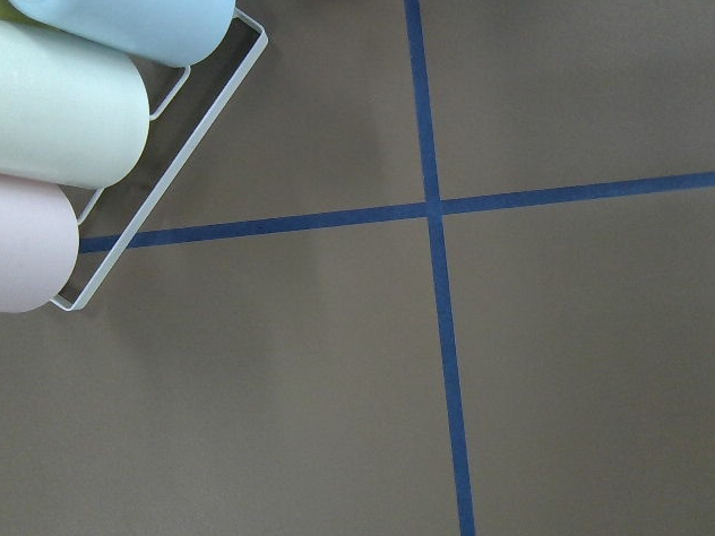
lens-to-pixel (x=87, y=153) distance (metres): 0.246
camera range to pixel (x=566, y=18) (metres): 0.350
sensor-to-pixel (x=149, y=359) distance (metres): 0.357
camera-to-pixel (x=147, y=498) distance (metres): 0.356
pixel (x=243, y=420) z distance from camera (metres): 0.355
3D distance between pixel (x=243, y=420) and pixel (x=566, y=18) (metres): 0.345
